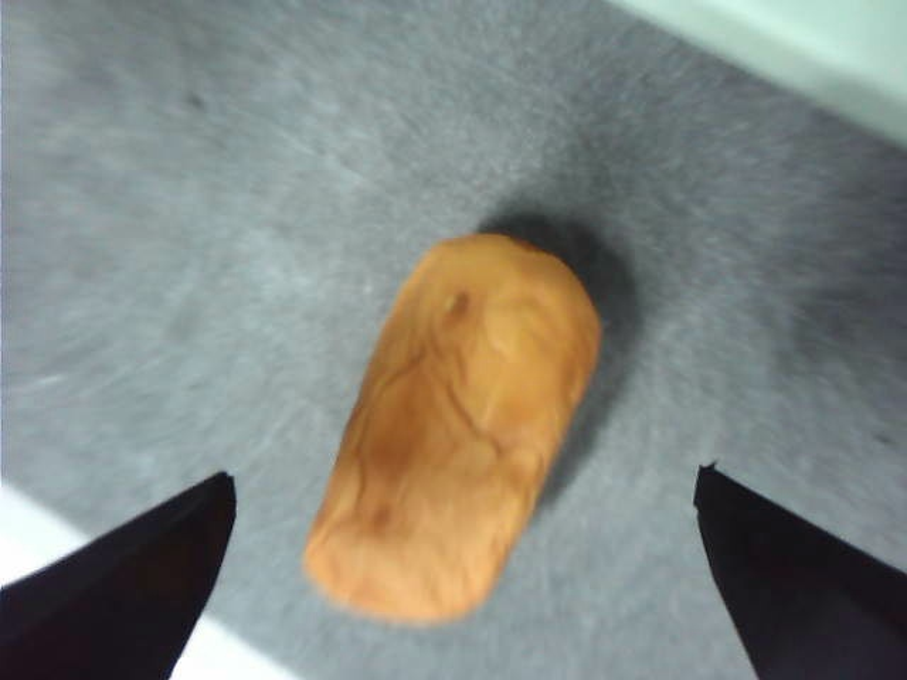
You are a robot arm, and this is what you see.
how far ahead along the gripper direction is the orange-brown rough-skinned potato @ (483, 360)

0.5 in

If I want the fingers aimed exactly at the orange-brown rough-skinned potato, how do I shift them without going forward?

0.1 in to the right / 0.9 in up

